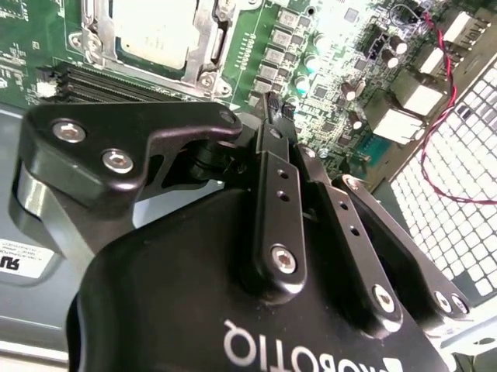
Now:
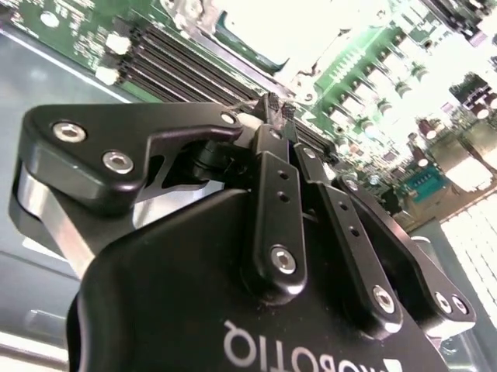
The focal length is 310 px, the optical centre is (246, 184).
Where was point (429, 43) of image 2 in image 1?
[312, 9]
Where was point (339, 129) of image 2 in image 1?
hidden
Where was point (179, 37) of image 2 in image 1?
[97, 69]
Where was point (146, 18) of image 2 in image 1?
[66, 60]
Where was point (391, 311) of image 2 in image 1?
on the gripper
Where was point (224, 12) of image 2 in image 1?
[117, 38]
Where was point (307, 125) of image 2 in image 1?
hidden
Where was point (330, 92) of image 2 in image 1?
[242, 80]
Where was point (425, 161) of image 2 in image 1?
[358, 123]
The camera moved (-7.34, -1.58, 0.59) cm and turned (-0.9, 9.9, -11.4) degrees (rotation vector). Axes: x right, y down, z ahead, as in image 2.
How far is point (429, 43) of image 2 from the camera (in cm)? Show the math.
Match in image 1: (312, 9)
Lens distortion: small
Corrected for the turn = (312, 9) rotated by (0.9, -9.9, 11.4) degrees = (291, 19)
Parallax in x = 291 − 429 = -138 px
Pixels from centre = 291 − 246 = 45 px
Depth = (focal length × move right − pixels from centre × move ahead) / parallax = (310 × (-7.34) − 45 × 0.59) / (-138) = (-2275.4 − 26.55) / (-138) = -2301.95 / (-138) = 16.7 cm
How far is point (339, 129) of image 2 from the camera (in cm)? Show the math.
Match in image 1: hidden, so can't triangulate
Estimated depth ≈ 20.3 cm
